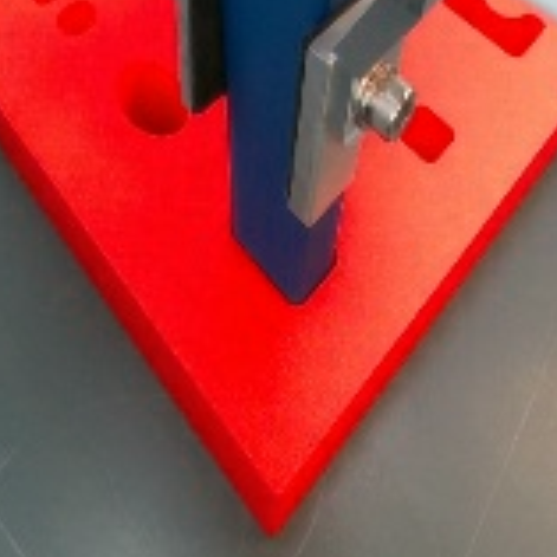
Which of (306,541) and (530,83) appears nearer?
(306,541)

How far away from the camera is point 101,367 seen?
235 millimetres

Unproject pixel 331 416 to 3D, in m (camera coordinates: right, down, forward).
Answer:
(0.017, 0.033, 0.184)

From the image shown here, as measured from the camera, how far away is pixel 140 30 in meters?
0.244

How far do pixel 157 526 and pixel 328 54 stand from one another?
0.157 metres

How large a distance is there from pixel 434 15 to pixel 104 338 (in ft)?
0.611

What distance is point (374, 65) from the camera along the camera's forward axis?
11.4 centimetres

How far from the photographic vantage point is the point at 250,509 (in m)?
0.214

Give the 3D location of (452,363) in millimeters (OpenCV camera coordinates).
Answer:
(74, 27, 249)

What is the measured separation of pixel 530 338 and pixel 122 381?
7.06 inches

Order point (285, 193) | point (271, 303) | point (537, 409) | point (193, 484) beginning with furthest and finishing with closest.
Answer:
point (537, 409) > point (193, 484) > point (271, 303) > point (285, 193)

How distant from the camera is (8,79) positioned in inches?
8.97

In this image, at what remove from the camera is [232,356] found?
189mm

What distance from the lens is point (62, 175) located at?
8.18 inches

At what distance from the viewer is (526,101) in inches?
9.58

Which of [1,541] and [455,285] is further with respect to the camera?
[455,285]

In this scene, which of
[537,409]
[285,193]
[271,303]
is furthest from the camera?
[537,409]

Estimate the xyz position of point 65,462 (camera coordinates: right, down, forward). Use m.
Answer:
(-0.085, 0.056, 0.218)

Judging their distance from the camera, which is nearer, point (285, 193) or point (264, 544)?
point (285, 193)

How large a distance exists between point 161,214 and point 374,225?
80 mm

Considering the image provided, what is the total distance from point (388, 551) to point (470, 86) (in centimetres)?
14.8

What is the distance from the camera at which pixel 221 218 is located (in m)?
0.208

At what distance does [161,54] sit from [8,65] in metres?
0.067
